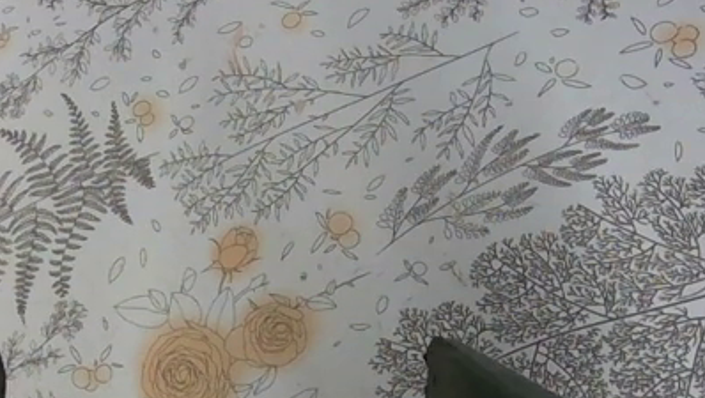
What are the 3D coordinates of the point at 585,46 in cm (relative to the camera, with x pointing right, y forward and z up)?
(8.8, 32.5, 5.9)

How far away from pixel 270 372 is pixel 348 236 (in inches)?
2.50

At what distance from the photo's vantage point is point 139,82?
35.2cm

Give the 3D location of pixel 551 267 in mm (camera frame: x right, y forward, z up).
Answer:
(72, 301, -26)

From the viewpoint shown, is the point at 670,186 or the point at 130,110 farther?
the point at 130,110

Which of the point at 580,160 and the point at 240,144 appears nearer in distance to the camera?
the point at 580,160

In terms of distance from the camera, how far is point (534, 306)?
29.8cm

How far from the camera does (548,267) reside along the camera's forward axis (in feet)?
0.988

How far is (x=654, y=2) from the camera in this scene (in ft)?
1.069

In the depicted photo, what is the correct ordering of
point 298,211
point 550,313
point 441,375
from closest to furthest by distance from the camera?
point 441,375
point 550,313
point 298,211

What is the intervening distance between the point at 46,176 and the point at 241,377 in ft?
0.446

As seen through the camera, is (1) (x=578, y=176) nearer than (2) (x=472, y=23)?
Yes

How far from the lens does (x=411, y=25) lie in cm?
33.9

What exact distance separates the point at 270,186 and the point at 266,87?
46 millimetres

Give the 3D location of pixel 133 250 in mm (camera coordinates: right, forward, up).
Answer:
(-97, 327, -22)

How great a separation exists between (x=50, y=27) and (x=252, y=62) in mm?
110

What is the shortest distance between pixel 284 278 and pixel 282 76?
0.090 meters

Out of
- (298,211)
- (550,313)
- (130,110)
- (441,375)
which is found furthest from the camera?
(130,110)

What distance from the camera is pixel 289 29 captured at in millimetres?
348

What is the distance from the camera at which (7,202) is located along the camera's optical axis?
344 millimetres

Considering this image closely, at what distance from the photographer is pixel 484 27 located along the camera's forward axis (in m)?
0.334

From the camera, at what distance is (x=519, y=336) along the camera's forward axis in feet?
0.968

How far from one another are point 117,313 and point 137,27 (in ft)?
0.453
